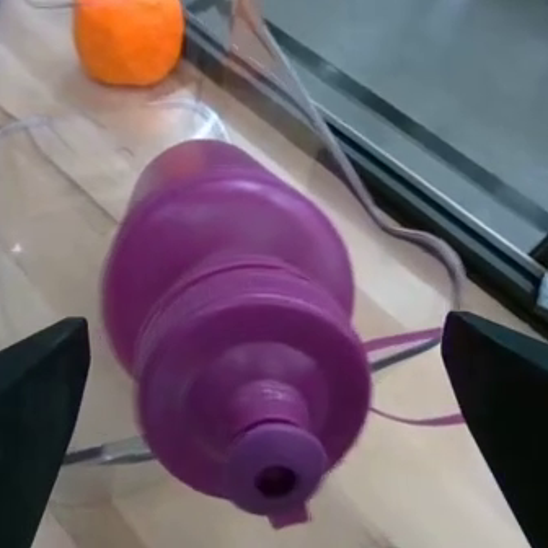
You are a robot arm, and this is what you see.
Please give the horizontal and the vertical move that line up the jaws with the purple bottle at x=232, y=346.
10 millimetres to the left, 5 millimetres up

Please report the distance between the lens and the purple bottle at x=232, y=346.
99 millimetres

